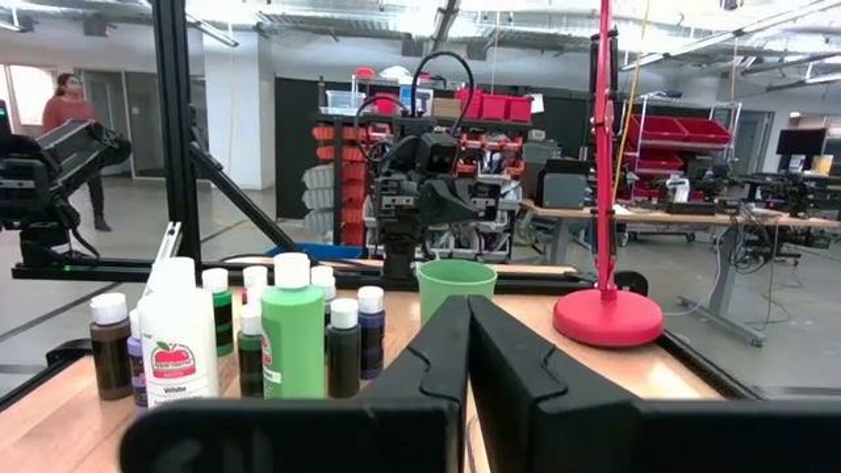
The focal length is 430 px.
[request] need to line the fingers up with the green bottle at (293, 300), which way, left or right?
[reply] left
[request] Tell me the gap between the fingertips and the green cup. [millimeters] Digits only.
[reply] 312
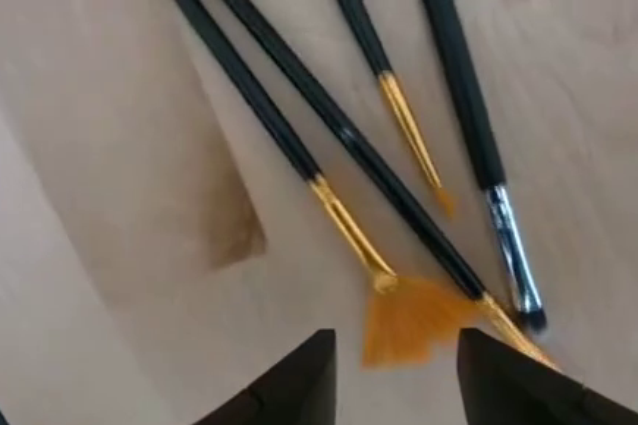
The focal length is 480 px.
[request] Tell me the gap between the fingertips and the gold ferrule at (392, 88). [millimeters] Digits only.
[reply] 58
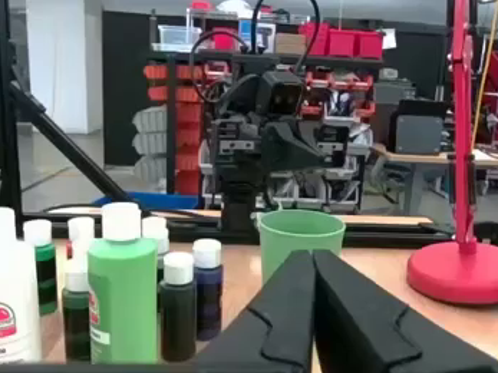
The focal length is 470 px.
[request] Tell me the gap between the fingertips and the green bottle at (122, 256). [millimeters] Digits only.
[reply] 240
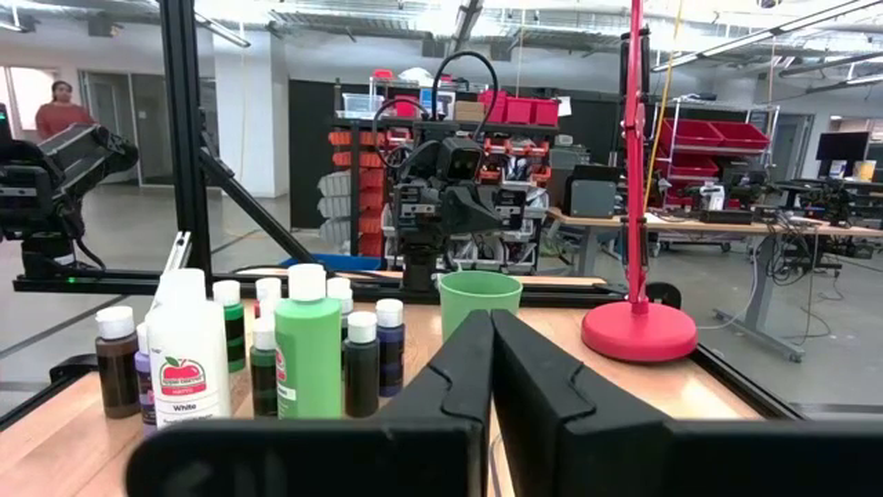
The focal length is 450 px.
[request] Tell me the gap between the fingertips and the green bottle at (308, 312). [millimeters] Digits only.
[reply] 243
